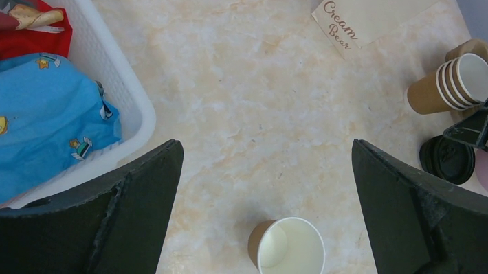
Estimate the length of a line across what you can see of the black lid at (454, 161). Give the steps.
Physical size: about 10.2 cm
Edge pixels: (420, 149), (473, 169)
Size in pixels = sqrt((473 - 420)^2 + (169 - 149)^2) = 57 px
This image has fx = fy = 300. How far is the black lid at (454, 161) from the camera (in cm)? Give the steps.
Distance = focal length * physical size / size in pixels = 300 * 10.2 / 57 = 53.7 cm
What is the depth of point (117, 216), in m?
0.09
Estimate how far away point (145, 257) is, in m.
0.11
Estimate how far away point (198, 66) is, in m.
0.47
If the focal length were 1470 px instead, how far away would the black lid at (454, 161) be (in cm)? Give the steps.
Distance = focal length * physical size / size in pixels = 1470 * 10.2 / 57 = 263.1 cm
